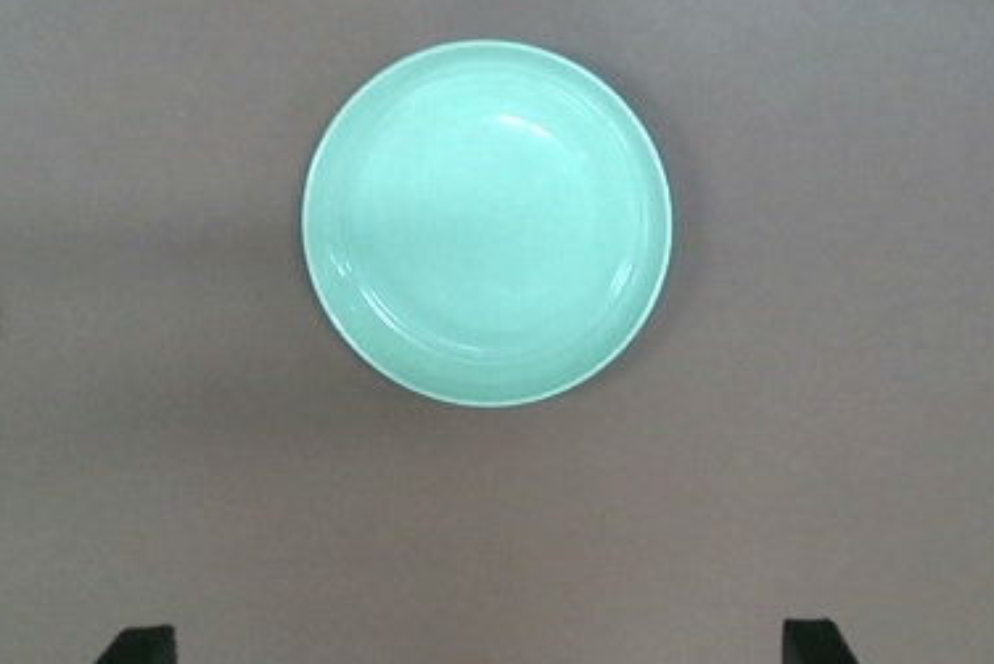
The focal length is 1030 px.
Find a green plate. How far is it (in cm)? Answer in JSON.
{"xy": [485, 210], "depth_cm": 56.5}
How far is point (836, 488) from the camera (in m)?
0.596
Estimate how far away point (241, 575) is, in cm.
61.6
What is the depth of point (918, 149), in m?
0.559
